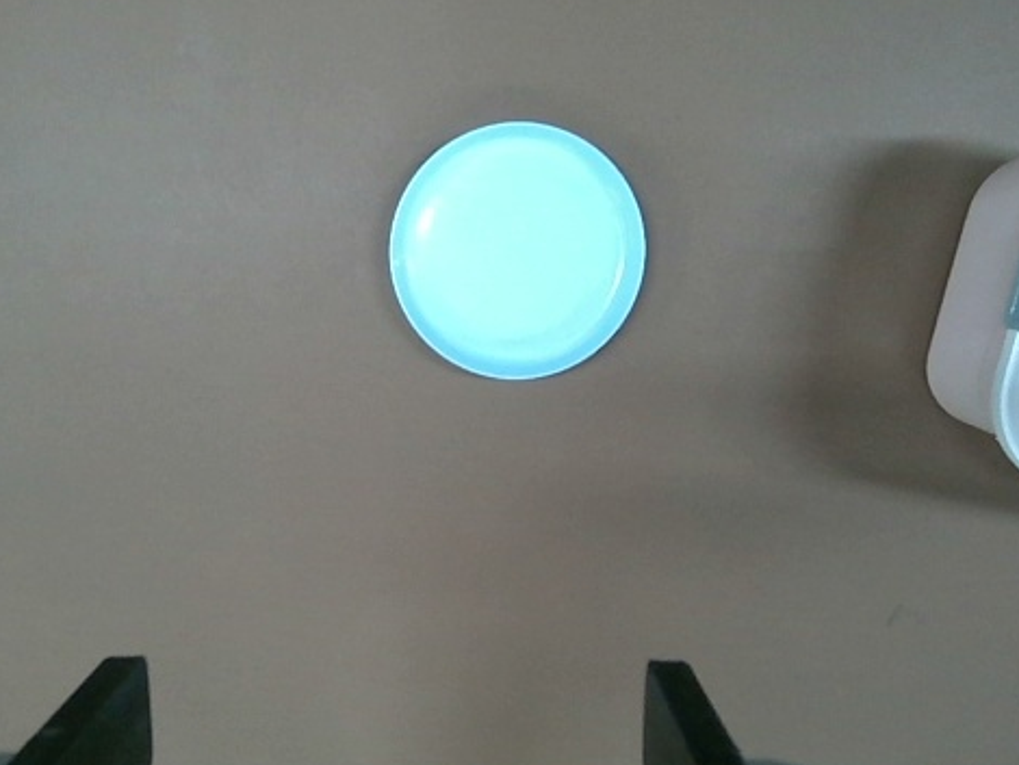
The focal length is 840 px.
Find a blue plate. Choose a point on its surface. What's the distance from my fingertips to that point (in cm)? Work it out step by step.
Where the fingertips would meet: at (396, 708), depth ≈ 16.4 cm
Blue plate: at (517, 239), depth ≈ 62.3 cm
Ahead = object depth − fingertip depth = 62.3 − 16.4 = 45.9 cm
Right of the fingertips ≈ 6.1 cm
Down from the fingertips ≈ -17.4 cm
Distance = √(ahead² + right² + down²) = √(45.9² + 6.1² + (-17.4)²) = 49.5 cm
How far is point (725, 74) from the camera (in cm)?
60.6
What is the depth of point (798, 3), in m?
0.597
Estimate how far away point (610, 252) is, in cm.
62.0
